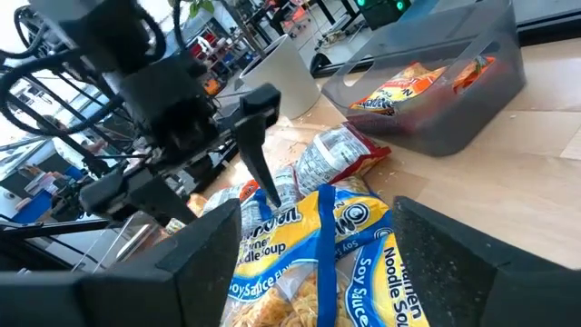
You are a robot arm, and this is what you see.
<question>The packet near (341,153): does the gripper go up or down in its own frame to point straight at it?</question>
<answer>The gripper should go down.</answer>
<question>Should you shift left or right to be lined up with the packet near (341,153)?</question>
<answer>Pretty sure it's right.</answer>
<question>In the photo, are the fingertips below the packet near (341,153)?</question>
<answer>Yes.</answer>
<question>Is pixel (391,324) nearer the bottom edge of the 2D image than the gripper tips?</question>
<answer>Yes.</answer>
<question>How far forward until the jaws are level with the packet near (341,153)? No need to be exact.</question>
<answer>Approximately 238 mm.</answer>
